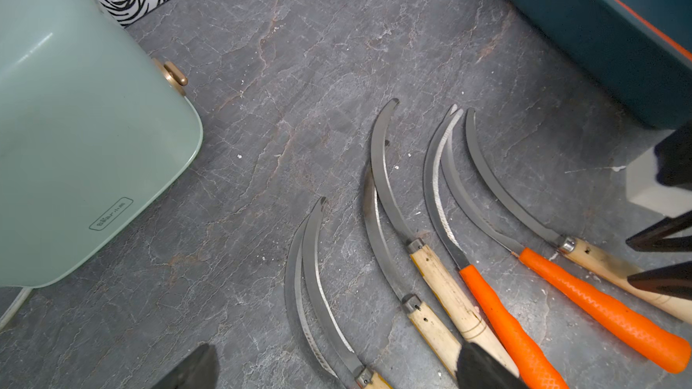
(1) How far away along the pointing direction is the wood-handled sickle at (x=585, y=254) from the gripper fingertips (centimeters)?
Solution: 13.8 cm
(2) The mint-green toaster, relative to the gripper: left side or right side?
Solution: Left
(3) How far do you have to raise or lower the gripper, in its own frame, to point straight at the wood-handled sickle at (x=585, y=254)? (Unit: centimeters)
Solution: Down 6.4 cm
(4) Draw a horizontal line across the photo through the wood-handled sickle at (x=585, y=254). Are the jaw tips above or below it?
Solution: Below
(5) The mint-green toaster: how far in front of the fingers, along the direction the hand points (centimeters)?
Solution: 12.0 cm
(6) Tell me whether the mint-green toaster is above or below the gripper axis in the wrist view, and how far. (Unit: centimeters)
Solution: Up 4.8 cm
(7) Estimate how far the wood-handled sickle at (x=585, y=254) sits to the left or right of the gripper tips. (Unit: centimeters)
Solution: Right 23.5 cm
